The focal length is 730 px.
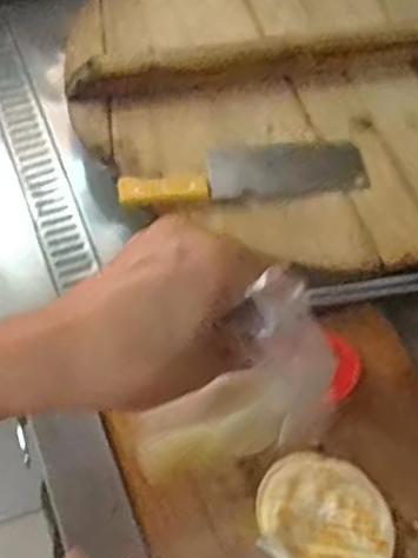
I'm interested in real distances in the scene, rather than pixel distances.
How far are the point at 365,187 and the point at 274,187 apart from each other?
0.096 meters

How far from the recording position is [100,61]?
861mm

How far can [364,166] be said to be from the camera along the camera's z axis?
33.54 inches

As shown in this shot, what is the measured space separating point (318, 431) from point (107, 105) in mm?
437

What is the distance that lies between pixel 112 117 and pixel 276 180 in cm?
19.8

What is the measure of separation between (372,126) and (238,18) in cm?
22.5

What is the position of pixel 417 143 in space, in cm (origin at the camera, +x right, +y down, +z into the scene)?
(22.3, -14.3, 86.9)

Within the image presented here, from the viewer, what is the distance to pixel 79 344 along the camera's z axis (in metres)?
0.285

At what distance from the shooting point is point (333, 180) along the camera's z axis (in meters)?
0.843

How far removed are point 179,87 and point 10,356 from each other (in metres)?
0.641

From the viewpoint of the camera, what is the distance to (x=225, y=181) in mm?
832

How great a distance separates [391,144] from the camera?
34.16 inches

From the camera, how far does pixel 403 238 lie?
797 millimetres

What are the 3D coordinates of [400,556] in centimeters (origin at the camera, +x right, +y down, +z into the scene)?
(16.8, 24.6, 64.7)

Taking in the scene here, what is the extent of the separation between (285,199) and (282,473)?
0.310 metres

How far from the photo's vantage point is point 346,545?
2.024 ft

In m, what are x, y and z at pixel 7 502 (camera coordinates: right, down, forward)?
(-0.405, 0.451, 1.391)

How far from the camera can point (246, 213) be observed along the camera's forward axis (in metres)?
0.814
